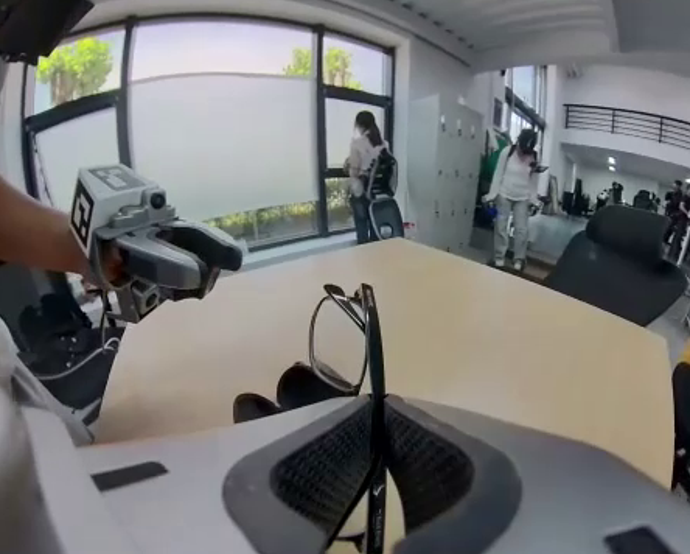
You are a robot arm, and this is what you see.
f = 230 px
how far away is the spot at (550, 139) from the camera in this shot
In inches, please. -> 140.7 in
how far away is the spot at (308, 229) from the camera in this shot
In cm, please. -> 261.5 cm
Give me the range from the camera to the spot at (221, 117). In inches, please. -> 70.4 in
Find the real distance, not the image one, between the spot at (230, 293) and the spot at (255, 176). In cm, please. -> 188.7 cm
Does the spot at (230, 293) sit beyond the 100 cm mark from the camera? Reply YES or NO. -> NO
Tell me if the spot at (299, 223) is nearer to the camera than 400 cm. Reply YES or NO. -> YES
